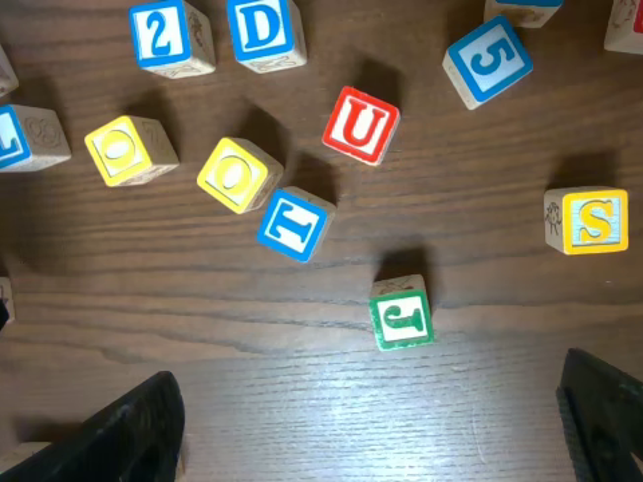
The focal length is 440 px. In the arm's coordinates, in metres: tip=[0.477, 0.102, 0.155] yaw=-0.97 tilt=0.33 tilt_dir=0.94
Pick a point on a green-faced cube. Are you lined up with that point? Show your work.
Green-faced cube: at (398, 295)
Where the gripper would land: (389, 267)
Gap right in the picture ≈ 0.006 m
Gap up in the picture ≈ -0.009 m
Picture right, in the arm's axes = (cos(yaw), sin(yaw)) = (cos(-0.97), sin(-0.97)) = (0.565, -0.825)
Picture up, in the arm's axes = (-sin(yaw), cos(yaw)) = (0.825, 0.565)
Move = gap right · picture right + gap up · picture up = 0.006 · (0.565, -0.825) + (-0.009) · (0.825, 0.565) = (-0.004, -0.010) m
Goal = tip + move = (0.477, 0.102) + (-0.004, -0.010) = (0.473, 0.092) m
Distance to move = √((-0.004)² + (-0.010)²) = 0.011 m
Lined up (within 0.02 m)? 0.011 < 0.02, so yes
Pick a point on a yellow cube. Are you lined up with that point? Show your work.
Yellow cube: at (130, 149)
Where the gripper would land: (389, 267)
Gap right in the picture ≈ -0.136 m
Gap up in the picture ≈ 0.065 m
Picture right, in the arm's axes = (cos(yaw), sin(yaw)) = (cos(-0.97), sin(-0.97)) = (0.565, -0.825)
Picture up, in the arm's axes = (-sin(yaw), cos(yaw)) = (0.825, 0.565)
Move = gap right · picture right + gap up · picture up = -0.136 · (0.565, -0.825) + 0.065 · (0.825, 0.565) = (-0.023, 0.149) m
Goal = tip + move = (0.477, 0.102) + (-0.023, 0.149) = (0.454, 0.251) m
Distance to move = √((-0.023)² + 0.149²) = 0.151 m
Lined up (within 0.02 m)? 0.151 ≥ 0.02, so no
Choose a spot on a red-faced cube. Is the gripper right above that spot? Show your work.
Red-faced cube: at (366, 118)
Where the gripper would land: (389, 267)
Gap right in the picture ≈ -0.011 m
Gap up in the picture ≈ 0.079 m
Picture right, in the arm's axes = (cos(yaw), sin(yaw)) = (cos(-0.97), sin(-0.97)) = (0.565, -0.825)
Picture up, in the arm's axes = (-sin(yaw), cos(yaw)) = (0.825, 0.565)
Move = gap right · picture right + gap up · picture up = -0.011 · (0.565, -0.825) + 0.079 · (0.825, 0.565) = (0.059, 0.054) m
Goal = tip + move = (0.477, 0.102) + (0.059, 0.054) = (0.536, 0.156) m
Distance to move = √(0.059² + 0.054²) = 0.080 m
Lined up (within 0.02 m)? 0.080 ≥ 0.02, so no
